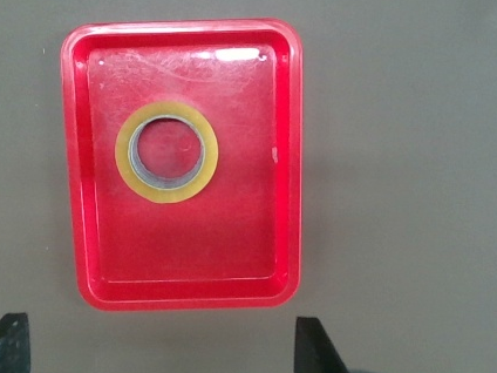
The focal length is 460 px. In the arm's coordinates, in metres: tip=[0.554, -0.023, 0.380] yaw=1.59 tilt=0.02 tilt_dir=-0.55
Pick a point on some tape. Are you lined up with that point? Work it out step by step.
Tape: at (165, 149)
Spot straight below the gripper: (187, 170)
Gap right in the picture: about -0.026 m
Gap up in the picture: about 0.024 m
Picture right, in the arm's axes = (cos(yaw), sin(yaw)) = (cos(1.59), sin(1.59)) = (-0.019, 1.000)
Picture up, in the arm's axes = (-sin(yaw), cos(yaw)) = (-1.000, -0.019)
Move = gap right * picture right + gap up * picture up = -0.026 * (-0.019, 1.000) + 0.024 * (-1.000, -0.019) = (-0.024, -0.026) m
Goal = tip + move = (0.554, -0.023) + (-0.024, -0.026) = (0.530, -0.049) m
Distance to move = sqrt((-0.024)^2 + (-0.026)^2) = 0.035 m
Lined up (within 0.02 m)? 0.035 >= 0.02, so no
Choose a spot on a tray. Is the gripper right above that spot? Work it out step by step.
Tray: at (285, 184)
Spot straight below the gripper: (187, 170)
Gap right in the picture: about 0.115 m
Gap up in the picture: about -0.017 m
Picture right, in the arm's axes = (cos(yaw), sin(yaw)) = (cos(1.59), sin(1.59)) = (-0.019, 1.000)
Picture up, in the arm's axes = (-sin(yaw), cos(yaw)) = (-1.000, -0.019)
Move = gap right * picture right + gap up * picture up = 0.115 * (-0.019, 1.000) + (-0.017) * (-1.000, -0.019) = (0.015, 0.115) m
Goal = tip + move = (0.554, -0.023) + (0.015, 0.115) = (0.569, 0.092) m
Distance to move = sqrt(0.015^2 + 0.115^2) = 0.116 m
Lined up (within 0.02 m)? 0.116 >= 0.02, so no
